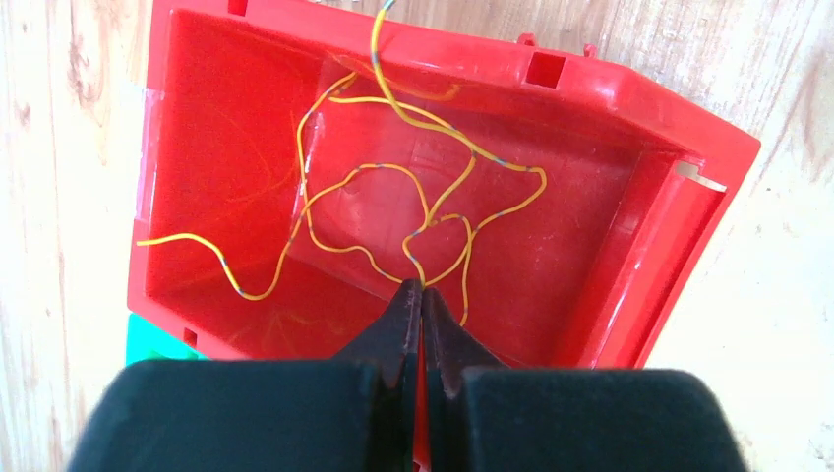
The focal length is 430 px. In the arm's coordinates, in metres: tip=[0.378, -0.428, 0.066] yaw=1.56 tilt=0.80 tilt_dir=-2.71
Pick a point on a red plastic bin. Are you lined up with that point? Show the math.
Red plastic bin: pixel (583, 261)
Going straight down, the gripper lands at: (463, 268)
Gap right in the image ≈ 0.049 m
Gap up in the image ≈ 0.008 m
Image right, in the arm's axes = (cos(yaw), sin(yaw)) = (cos(1.56), sin(1.56)) = (0.011, 1.000)
Image up, in the arm's axes = (-sin(yaw), cos(yaw)) = (-1.000, 0.011)
Move = gap right × image right + gap up × image up = 0.049 × (0.011, 1.000) + 0.008 × (-1.000, 0.011) = (-0.007, 0.049) m
New position = tip + move = (0.378, -0.428) + (-0.007, 0.049) = (0.371, -0.379) m
Length of the move = √((-0.007)² + 0.049²) = 0.049 m
Lined up (within 0.02 m)? 0.049 ≥ 0.02, so no
